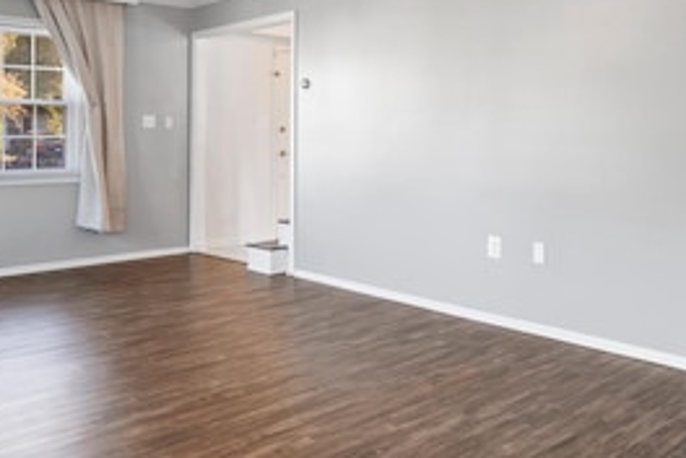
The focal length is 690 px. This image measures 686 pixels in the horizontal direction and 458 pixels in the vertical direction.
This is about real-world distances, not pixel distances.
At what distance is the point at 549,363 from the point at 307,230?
97.6 inches

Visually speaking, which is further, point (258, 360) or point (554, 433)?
point (258, 360)

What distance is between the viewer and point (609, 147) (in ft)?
12.0

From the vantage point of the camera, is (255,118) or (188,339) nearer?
(188,339)

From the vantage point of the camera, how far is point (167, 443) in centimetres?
280

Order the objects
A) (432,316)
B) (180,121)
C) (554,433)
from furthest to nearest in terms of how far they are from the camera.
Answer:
1. (180,121)
2. (432,316)
3. (554,433)

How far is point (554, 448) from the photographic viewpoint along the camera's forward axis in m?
2.71

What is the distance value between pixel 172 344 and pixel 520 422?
79.1 inches

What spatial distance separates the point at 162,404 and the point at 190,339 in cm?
95

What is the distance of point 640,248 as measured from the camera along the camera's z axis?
3.58 meters

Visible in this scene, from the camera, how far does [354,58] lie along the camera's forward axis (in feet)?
16.5

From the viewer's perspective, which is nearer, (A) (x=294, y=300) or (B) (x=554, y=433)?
(B) (x=554, y=433)

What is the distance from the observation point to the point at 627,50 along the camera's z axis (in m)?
3.50

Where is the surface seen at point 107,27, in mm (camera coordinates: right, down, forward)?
(-2091, -1823, 6083)

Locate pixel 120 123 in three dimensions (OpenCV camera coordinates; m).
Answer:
(-1.99, -0.98, 6.23)

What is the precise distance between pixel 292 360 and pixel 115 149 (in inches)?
131

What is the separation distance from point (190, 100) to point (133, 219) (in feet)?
4.20

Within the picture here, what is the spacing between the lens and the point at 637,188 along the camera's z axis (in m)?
3.56

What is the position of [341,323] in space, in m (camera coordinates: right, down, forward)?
(0.00, 0.56, 4.38)

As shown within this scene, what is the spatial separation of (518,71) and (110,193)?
3825mm

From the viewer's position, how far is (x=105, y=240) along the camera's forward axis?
6.39 metres

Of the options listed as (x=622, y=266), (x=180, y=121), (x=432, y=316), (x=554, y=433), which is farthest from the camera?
(x=180, y=121)

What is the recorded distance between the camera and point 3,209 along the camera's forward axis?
5817 millimetres
